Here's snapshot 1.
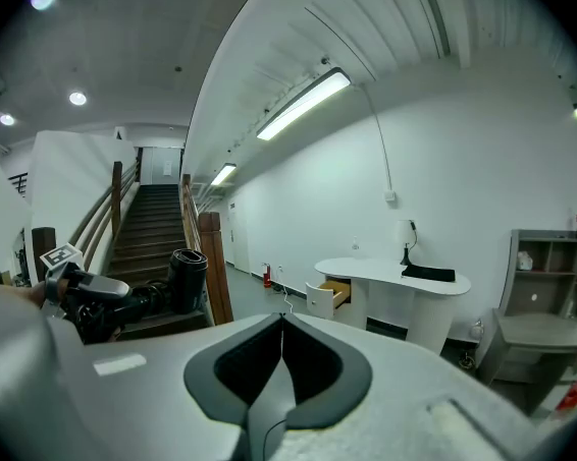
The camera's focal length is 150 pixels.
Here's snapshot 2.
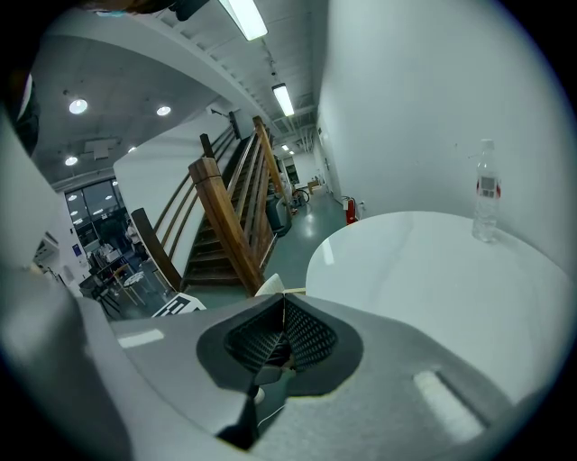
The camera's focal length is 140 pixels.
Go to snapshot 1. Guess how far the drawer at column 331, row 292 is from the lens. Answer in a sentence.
The camera is 0.9 m from the drawer at column 331, row 292.

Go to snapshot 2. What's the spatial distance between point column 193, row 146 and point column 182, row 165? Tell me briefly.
Best guess: 0.6 m.

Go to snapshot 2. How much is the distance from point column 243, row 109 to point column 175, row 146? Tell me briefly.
1.4 m

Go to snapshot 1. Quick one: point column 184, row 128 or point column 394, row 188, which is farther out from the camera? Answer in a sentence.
My answer is point column 184, row 128.

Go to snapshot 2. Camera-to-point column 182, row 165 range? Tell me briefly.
Around 2.0 m.

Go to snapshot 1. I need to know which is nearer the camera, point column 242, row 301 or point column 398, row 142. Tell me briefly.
Looks like point column 398, row 142.

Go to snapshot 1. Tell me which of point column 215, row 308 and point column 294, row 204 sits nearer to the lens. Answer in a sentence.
That's point column 215, row 308.

